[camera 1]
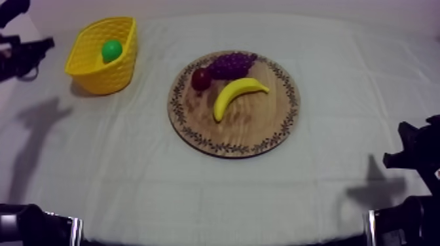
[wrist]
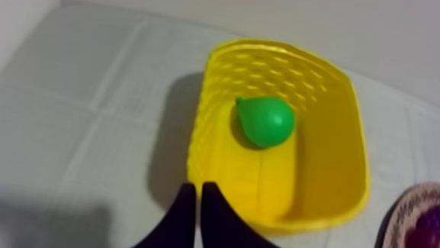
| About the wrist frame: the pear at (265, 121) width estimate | 7.4 centimetres |
